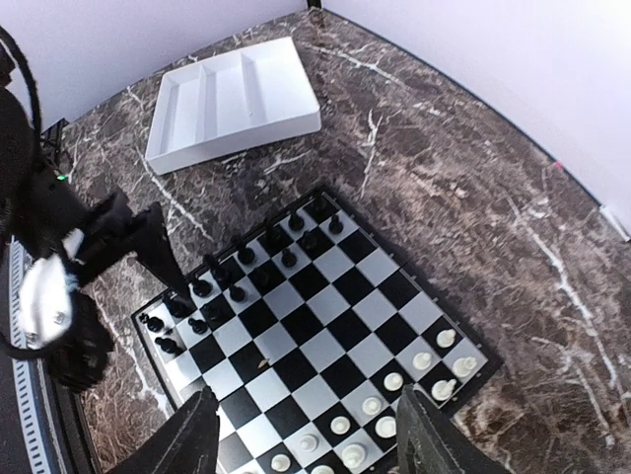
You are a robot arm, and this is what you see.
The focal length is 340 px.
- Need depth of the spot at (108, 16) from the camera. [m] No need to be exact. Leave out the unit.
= 0.55
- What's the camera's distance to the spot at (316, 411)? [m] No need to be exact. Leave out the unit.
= 0.27
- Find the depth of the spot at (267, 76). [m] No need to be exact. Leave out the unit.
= 0.57
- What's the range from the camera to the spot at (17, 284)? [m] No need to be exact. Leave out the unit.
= 0.41
